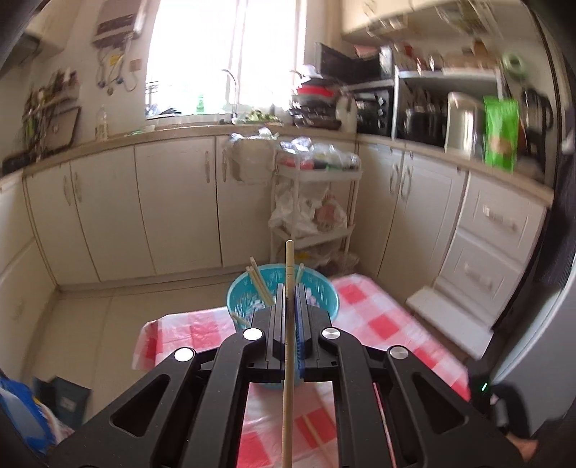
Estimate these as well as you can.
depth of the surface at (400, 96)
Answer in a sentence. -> The surface at (400, 96) sits about 37.2 inches away.
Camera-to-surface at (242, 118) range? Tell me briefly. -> 43.6 inches.
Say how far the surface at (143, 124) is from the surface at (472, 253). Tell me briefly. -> Approximately 71.7 inches.
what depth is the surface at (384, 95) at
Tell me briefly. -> 39.4 inches, roughly.
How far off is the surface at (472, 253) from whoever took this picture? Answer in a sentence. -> It's 23.3 inches away.
